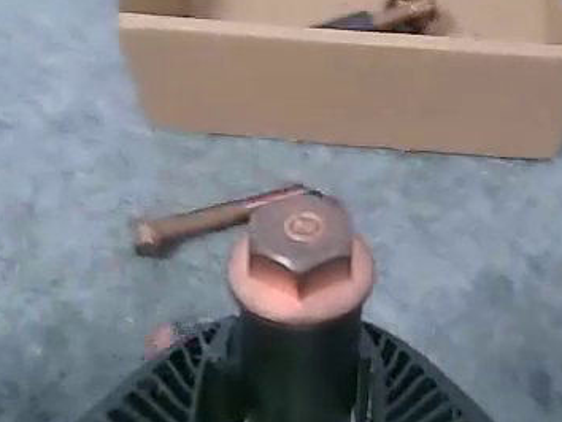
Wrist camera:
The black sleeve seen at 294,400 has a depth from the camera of 12 cm.
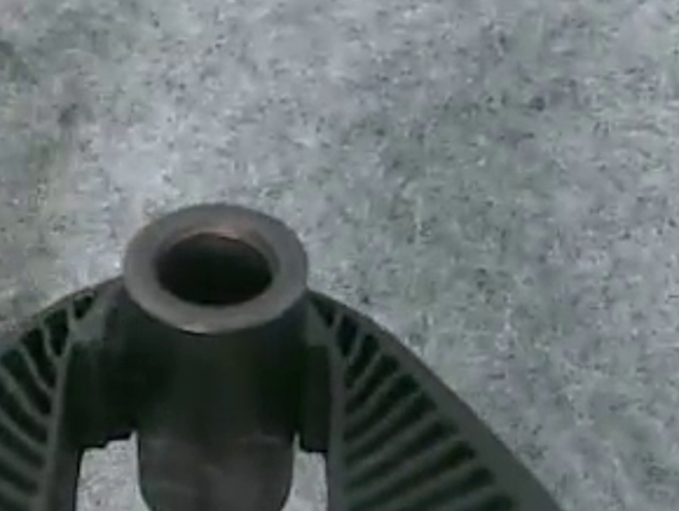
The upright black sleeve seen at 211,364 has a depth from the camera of 11 cm.
